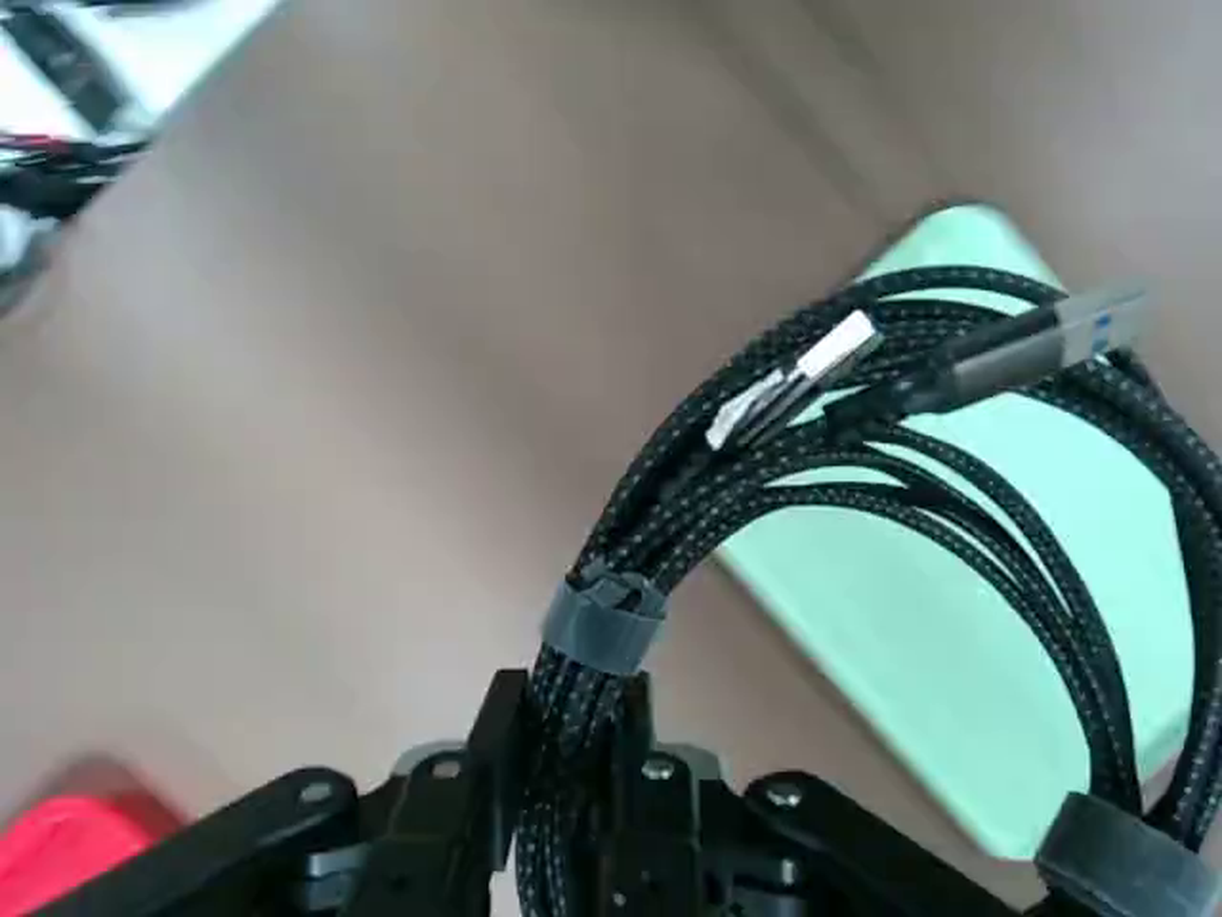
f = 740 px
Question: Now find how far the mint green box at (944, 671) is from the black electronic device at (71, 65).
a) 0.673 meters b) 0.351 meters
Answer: a) 0.673 meters

